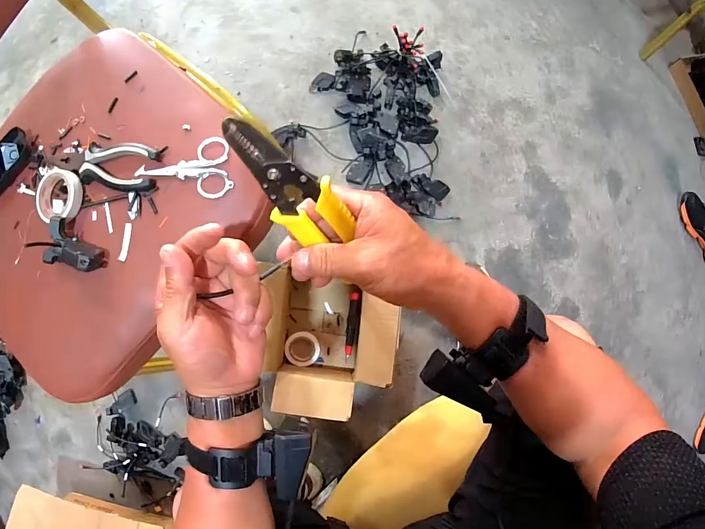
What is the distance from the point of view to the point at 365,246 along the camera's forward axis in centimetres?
28.5

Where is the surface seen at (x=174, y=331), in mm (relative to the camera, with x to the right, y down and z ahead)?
(-119, 45, 246)

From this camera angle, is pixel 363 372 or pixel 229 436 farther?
pixel 363 372

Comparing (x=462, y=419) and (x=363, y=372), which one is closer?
(x=462, y=419)

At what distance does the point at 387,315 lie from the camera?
2.200 ft

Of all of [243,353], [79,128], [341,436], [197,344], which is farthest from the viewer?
[341,436]

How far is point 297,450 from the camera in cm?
28.9

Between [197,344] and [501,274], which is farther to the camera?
[501,274]

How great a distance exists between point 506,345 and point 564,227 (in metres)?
0.70

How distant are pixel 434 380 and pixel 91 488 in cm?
98.8

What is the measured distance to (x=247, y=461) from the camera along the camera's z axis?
27.7cm

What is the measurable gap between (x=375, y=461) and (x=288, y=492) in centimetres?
28.7

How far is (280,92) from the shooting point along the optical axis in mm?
826

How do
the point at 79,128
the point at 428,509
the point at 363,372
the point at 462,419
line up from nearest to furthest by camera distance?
1. the point at 79,128
2. the point at 428,509
3. the point at 462,419
4. the point at 363,372

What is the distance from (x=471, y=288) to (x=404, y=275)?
0.05 metres

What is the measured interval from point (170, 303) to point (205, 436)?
112mm

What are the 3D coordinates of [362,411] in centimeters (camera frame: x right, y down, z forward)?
(2.7, 30.2, 78.5)

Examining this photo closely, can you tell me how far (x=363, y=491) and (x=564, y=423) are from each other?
352 mm

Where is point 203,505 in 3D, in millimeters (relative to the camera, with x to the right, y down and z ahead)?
(-113, 197, 265)

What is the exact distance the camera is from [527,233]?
83.4 cm

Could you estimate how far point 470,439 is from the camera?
20.26 inches

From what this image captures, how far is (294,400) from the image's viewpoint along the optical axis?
65.5 cm

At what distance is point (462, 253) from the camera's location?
82.0 centimetres
